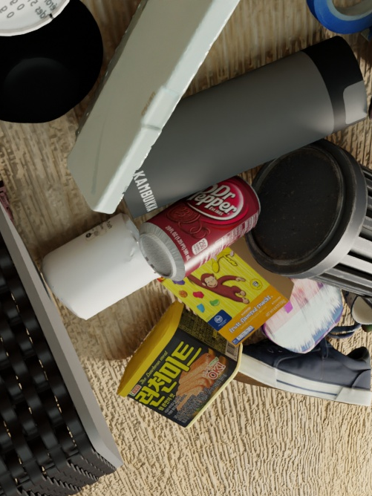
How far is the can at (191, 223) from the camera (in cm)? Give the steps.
Edges: (147, 262), (251, 186)
Real span across the line of sight ~ 12.3 cm
Apparent span = sqrt((251 - 147)**2 + (262 - 186)**2) = 129 px
Focal length ~ 680 px
Distance from the camera = focal length * real span / apparent span = 680 * 12.3 / 129 = 64.8 cm
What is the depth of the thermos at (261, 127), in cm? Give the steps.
Edges: (123, 195), (366, 91)
Real span across the line of sight ~ 24.2 cm
Apparent span = sqrt((366 - 123)**2 + (195 - 91)**2) = 264 px
Distance from the camera = focal length * real span / apparent span = 680 * 24.2 / 264 = 62.3 cm
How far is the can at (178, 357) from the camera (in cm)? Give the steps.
Edges: (209, 325), (148, 408)
Real span across the line of sight ~ 12.6 cm
Apparent span = sqrt((209 - 148)**2 + (408 - 325)**2) = 103 px
Distance from the camera = focal length * real span / apparent span = 680 * 12.6 / 103 = 83.2 cm
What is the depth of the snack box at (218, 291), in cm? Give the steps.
Edges: (161, 278), (239, 344)
Real span across the line of sight ~ 11.2 cm
Apparent span = sqrt((239 - 161)**2 + (344 - 278)**2) = 102 px
Distance from the camera = focal length * real span / apparent span = 680 * 11.2 / 102 = 74.7 cm
